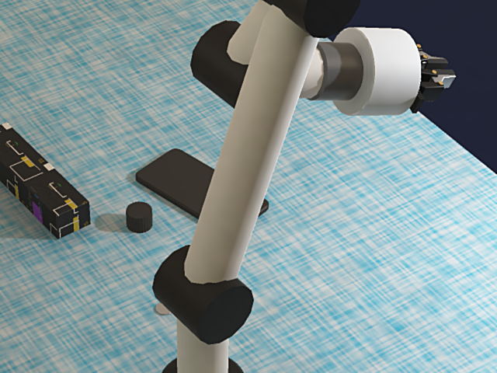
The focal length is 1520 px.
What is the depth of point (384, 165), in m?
1.800
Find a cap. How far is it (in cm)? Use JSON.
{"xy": [139, 217], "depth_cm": 168.8}
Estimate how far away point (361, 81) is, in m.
1.397
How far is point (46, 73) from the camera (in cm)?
192.9
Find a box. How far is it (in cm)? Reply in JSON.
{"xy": [40, 186], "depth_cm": 170.5}
